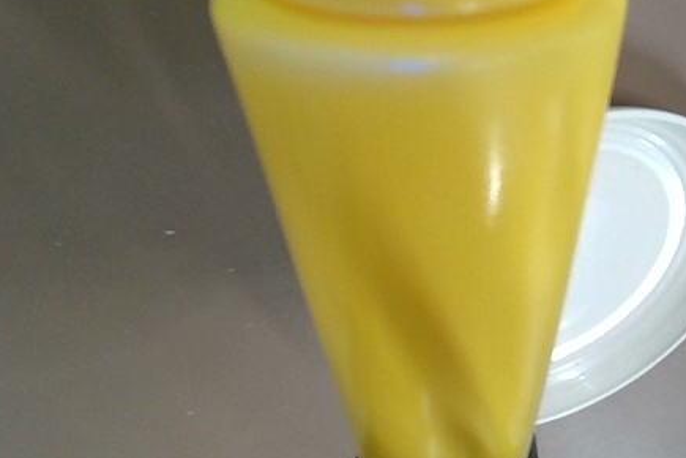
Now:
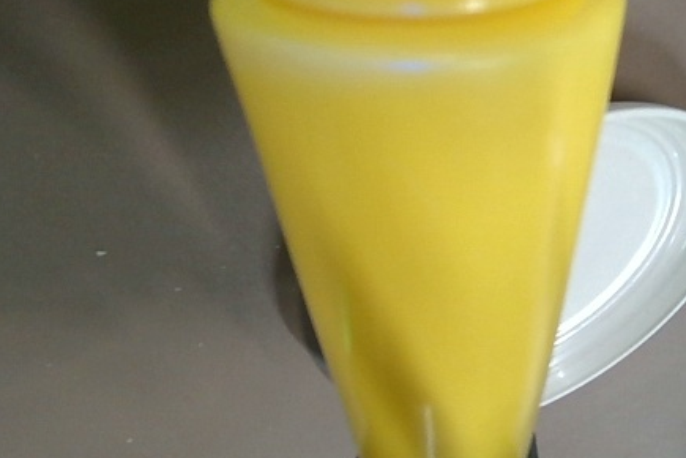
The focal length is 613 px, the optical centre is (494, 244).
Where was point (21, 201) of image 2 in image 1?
[109, 183]
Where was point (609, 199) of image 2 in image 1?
[620, 205]
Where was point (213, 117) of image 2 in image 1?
hidden
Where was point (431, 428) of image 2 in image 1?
moved
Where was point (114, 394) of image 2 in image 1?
[176, 365]
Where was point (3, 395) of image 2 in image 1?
[89, 356]
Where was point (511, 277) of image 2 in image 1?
moved
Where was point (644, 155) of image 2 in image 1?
[648, 161]
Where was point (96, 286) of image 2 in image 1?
[164, 262]
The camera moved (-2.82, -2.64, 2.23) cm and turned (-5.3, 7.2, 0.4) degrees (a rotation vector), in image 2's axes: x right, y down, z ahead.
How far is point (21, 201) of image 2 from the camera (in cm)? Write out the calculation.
In image 1: (109, 183)
Lens distortion: small
With the camera's turn undone = (109, 183) rotated by (5.3, -7.2, -0.4) degrees = (-16, 120)
Shift in y = 120 - 201 = -81 px
Pixels from centre = 120 - 244 = -124 px
Depth = (focal length * move down - pixels from centre * move ahead) / shift = (613 * (-2.64) - (-124) * 2.23) / (-81) = (-1618.32 - (-276.52)) / (-81) = -1341.8 / (-81) = 16.6 cm
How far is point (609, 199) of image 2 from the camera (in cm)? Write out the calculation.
In image 1: (620, 205)
Lens distortion: small
With the camera's turn undone = (620, 205) rotated by (5.3, -7.2, -0.4) degrees = (542, 148)
Shift in x = 542 - 609 = -67 px
Pixels from centre = 542 - 494 = 48 px
Depth = (focal length * move right - pixels from centre * move ahead) / shift = (613 * (-2.82) - 48 * 2.23) / (-67) = (-1728.66 - 107.04) / (-67) = -1835.7 / (-67) = 27.4 cm
